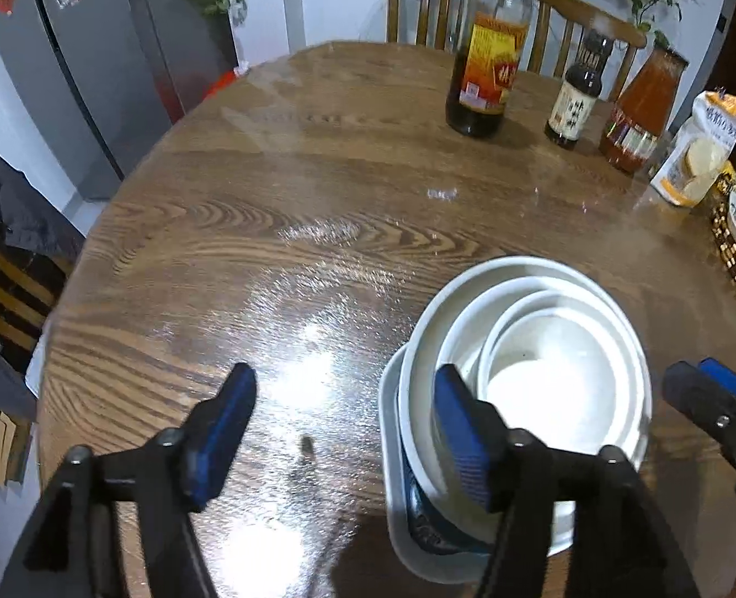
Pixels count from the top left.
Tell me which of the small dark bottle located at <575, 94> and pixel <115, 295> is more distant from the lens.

the small dark bottle located at <575, 94>

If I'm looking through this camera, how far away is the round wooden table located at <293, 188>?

26.8 cm

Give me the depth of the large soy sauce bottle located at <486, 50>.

22.0 cm

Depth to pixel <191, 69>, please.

83.2 cm

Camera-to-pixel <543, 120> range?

34.7 cm

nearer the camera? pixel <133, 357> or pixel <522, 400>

pixel <522, 400>

